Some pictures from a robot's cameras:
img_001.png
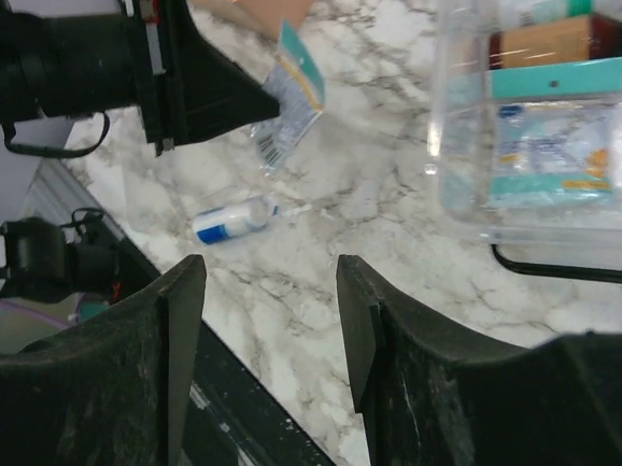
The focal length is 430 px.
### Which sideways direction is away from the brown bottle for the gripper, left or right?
Left

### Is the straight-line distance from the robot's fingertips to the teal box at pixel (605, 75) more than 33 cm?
No

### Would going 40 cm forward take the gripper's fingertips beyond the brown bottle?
Yes

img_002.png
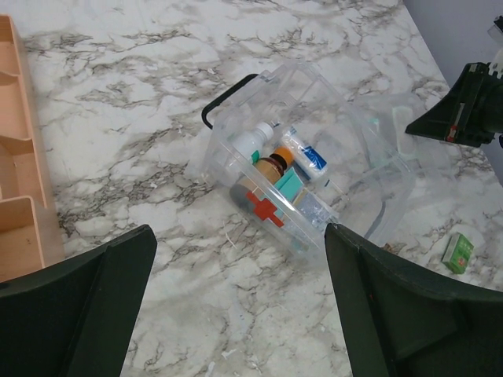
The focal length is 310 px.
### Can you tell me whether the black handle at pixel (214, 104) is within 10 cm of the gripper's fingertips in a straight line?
No

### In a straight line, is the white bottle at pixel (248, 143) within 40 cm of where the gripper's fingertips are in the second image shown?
Yes

